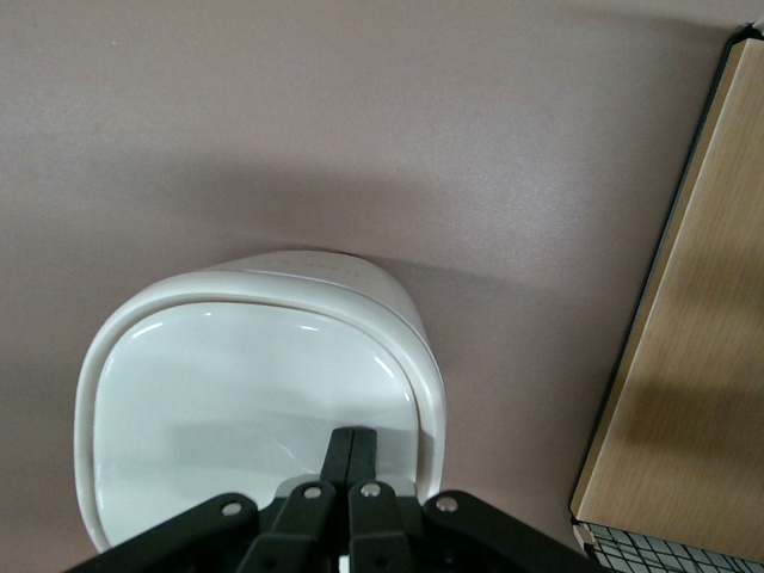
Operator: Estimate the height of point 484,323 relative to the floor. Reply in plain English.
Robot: Its height is 0.0 cm.
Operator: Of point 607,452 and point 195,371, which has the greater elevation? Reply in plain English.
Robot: Point 195,371 is higher.
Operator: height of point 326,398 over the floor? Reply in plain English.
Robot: It's 13.7 cm up.
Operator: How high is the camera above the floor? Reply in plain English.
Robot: The camera is at 28.2 cm.
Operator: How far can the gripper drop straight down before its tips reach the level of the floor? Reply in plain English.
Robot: The tips are 14.0 cm up.
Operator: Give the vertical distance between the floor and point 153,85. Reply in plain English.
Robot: It's 0.0 cm up.
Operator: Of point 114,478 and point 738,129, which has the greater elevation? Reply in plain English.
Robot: Point 114,478 is higher.
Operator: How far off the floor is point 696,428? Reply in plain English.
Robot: It's 2.0 cm up.
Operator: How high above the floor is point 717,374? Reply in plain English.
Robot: It's 2.1 cm up.
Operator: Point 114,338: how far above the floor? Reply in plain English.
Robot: It's 13.3 cm up.
